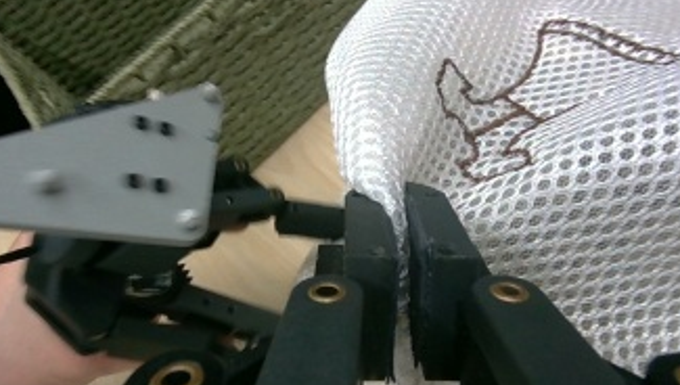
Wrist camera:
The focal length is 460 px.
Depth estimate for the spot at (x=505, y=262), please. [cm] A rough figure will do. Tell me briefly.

The camera is 12 cm from the spot at (x=505, y=262).

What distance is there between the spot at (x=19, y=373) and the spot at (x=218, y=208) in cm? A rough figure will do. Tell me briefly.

Around 10 cm, point to point.

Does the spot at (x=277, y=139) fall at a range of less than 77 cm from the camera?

Yes.

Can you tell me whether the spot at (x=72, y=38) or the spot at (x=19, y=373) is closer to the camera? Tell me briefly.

The spot at (x=19, y=373).

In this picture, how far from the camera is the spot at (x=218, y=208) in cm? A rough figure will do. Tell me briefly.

It's about 20 cm away.

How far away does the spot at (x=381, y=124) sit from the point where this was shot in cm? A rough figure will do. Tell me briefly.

The depth is 12 cm.

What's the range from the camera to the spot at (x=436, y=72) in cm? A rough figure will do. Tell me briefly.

About 15 cm from the camera.

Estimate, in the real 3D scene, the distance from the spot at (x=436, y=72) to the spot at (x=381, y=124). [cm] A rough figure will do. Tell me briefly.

5 cm

